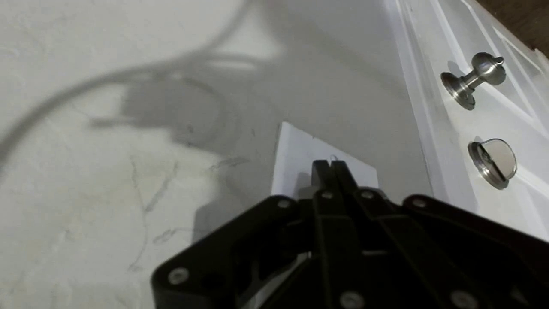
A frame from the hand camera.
The distance between the camera and the spot at pixel (x=328, y=240) comes out to 93 mm.
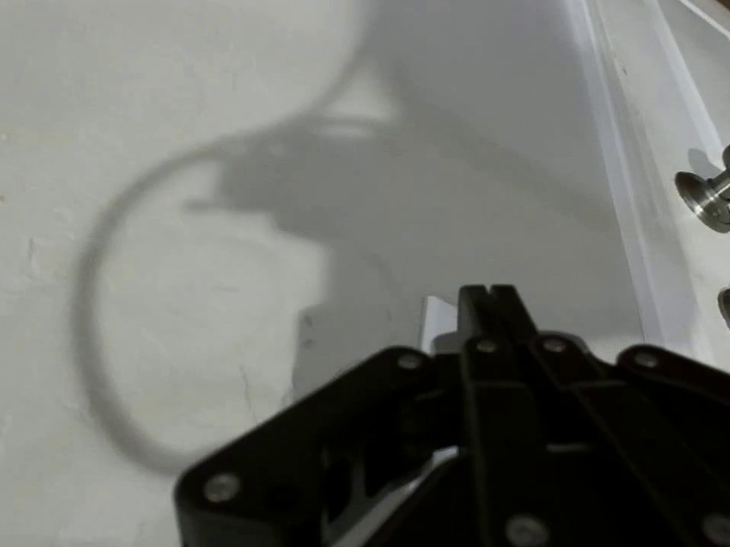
The distance between the camera and the spot at pixel (x=316, y=121) comes out to 295 mm.
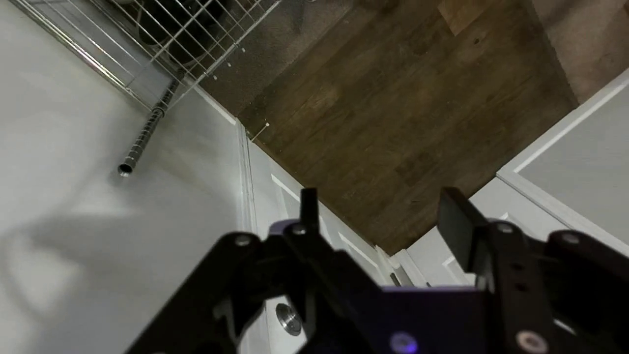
The distance between the camera and the spot at pixel (x=66, y=308) comes out to 368 mm.
